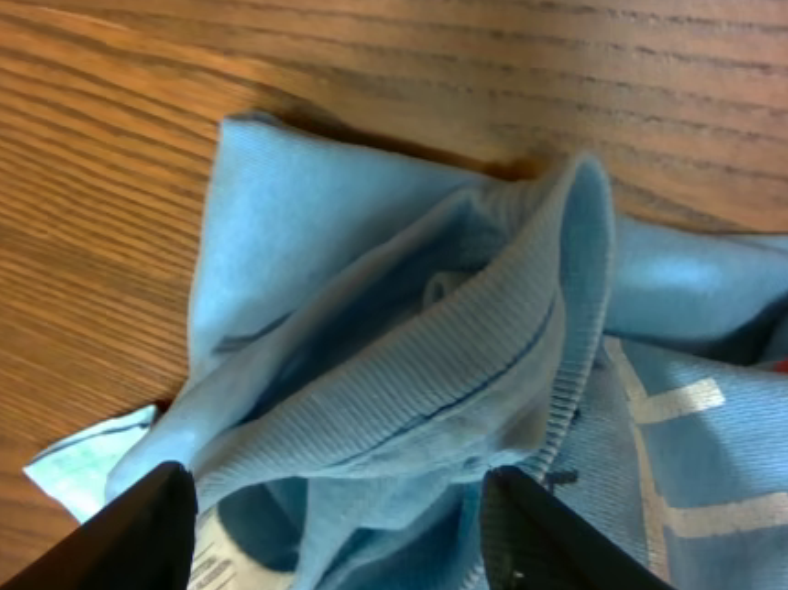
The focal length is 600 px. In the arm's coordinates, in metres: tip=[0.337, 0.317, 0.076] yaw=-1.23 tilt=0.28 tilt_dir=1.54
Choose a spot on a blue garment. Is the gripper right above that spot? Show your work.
Blue garment: at (453, 325)
Spot straight below the gripper: (360, 434)
Error right in the image: about 0.015 m
Error up in the image: about 0.019 m
Image right, in the arm's axes = (cos(yaw), sin(yaw)) = (cos(-1.23), sin(-1.23)) = (0.334, -0.942)
Image up, in the arm's axes = (-sin(yaw), cos(yaw)) = (0.942, 0.334)
Move = error right * image right + error up * image up = 0.015 * (0.334, -0.942) + 0.019 * (0.942, 0.334) = (0.023, -0.008) m
Target = tip + move = (0.337, 0.317) + (0.023, -0.008) = (0.360, 0.309) m
Length of the move = sqrt(0.023^2 + (-0.008)^2) = 0.024 m
Lined up (within 0.02 m)? 0.024 >= 0.02, so no
